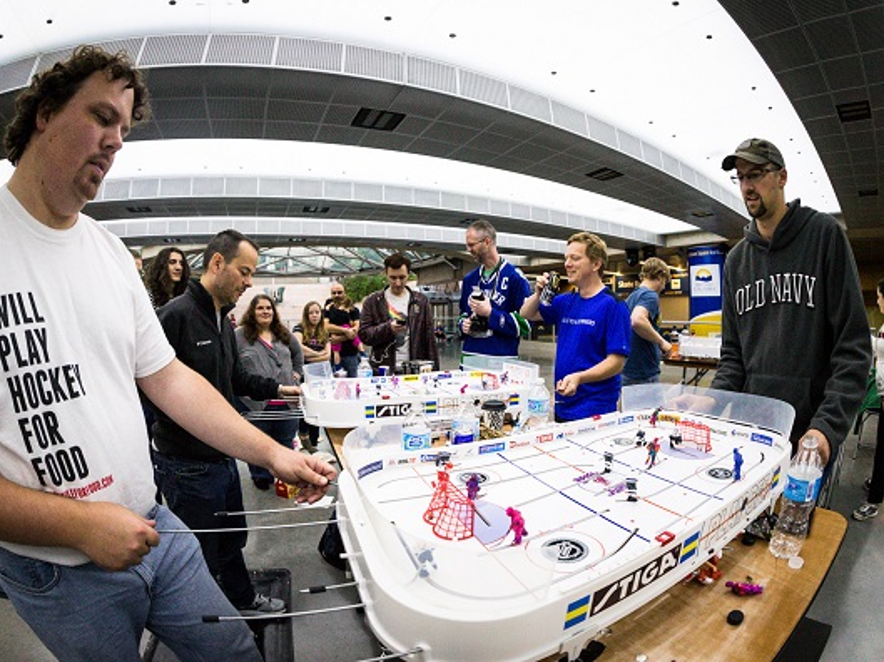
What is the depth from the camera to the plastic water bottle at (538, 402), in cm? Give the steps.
Opposite edges: (538, 378), (538, 425)
Actual span across the line of sight ≈ 24.5 cm
Span in the image = 425 − 378 = 47 px
Focal length ≈ 440 px
Depth = focal length × actual span ÷ span in the image = 440 × 24.5 ÷ 47 = 229.4 cm
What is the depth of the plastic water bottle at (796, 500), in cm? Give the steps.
Opposite edges: (815, 437), (784, 559)
Actual span across the line of sight ≈ 35.8 cm
Span in the image = √((815 − 784)² + (559 − 437)²) = 126 px
Depth = focal length × actual span ÷ span in the image = 440 × 35.8 ÷ 126 = 125.0 cm
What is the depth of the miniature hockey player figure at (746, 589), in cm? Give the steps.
Opposite edges: (727, 588), (764, 587)
Actual span across the line of sight ≈ 8.5 cm
Span in the image = √((764 − 727)² + (588 − 587)²) = 37 px
Depth = focal length × actual span ÷ span in the image = 440 × 8.5 ÷ 37 = 101.1 cm
